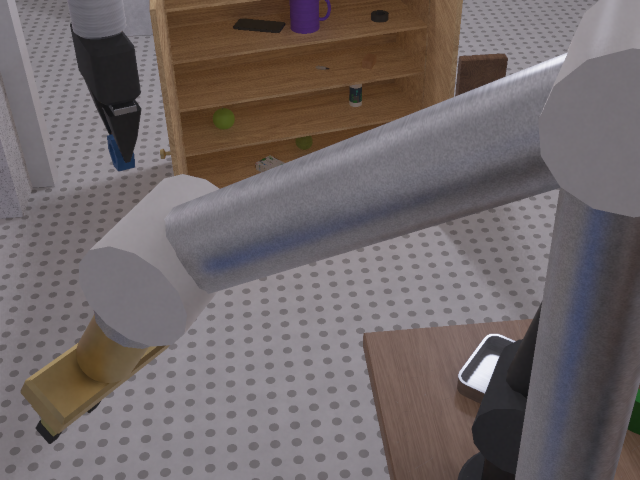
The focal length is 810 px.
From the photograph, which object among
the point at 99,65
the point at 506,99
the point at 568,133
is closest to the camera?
the point at 568,133

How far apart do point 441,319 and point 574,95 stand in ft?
6.105

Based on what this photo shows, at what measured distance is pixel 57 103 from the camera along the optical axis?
3138 mm

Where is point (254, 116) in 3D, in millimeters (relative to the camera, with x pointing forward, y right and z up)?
(2692, -219, 413)

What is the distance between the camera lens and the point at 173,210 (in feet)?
1.502

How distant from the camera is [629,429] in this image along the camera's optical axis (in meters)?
0.924

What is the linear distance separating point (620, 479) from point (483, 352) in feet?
0.734

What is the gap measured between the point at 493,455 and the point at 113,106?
463mm

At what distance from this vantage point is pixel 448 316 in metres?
2.142

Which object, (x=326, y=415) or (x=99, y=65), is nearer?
(x=99, y=65)

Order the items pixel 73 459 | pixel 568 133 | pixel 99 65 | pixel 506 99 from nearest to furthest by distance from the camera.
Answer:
1. pixel 568 133
2. pixel 506 99
3. pixel 99 65
4. pixel 73 459

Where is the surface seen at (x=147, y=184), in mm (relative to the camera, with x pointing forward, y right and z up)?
(2672, -572, 184)

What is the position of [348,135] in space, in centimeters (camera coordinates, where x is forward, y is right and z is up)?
(289.1, 10.2, 37.5)

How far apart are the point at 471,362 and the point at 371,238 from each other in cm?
63.8

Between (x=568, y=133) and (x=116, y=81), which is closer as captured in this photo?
(x=568, y=133)

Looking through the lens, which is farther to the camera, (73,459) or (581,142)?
(73,459)

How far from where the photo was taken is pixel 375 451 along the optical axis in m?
1.796

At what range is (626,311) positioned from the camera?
1.209 ft

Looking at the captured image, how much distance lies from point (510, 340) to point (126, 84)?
578mm

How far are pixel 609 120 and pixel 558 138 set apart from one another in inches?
0.81

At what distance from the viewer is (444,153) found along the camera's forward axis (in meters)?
0.353

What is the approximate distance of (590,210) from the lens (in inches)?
13.60

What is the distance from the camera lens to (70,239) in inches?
95.95
